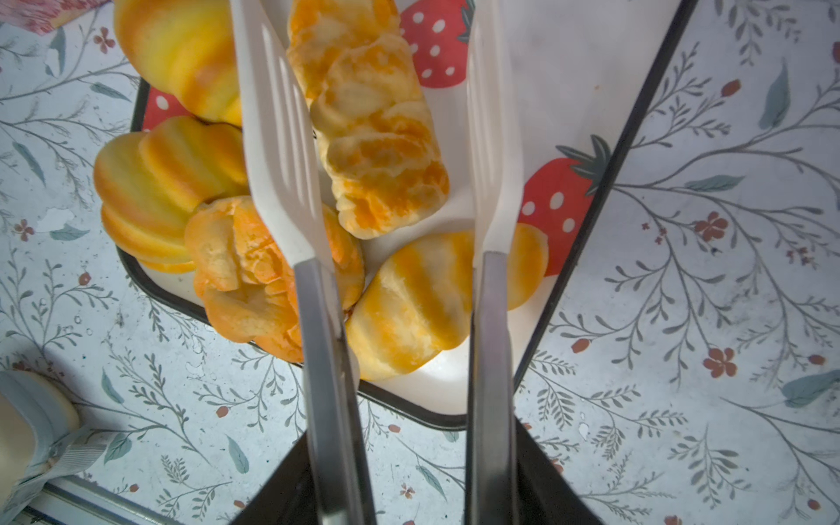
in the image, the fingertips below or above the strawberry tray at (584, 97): below
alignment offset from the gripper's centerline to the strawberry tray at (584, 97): 94 millimeters to the right, 88 millimeters up
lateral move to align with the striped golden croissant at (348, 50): 28 millimeters to the left
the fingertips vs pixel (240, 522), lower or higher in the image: higher
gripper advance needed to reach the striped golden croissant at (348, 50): 91 millimeters
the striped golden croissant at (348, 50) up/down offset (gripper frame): 105 millimeters up
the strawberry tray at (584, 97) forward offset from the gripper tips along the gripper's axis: 117 millimeters
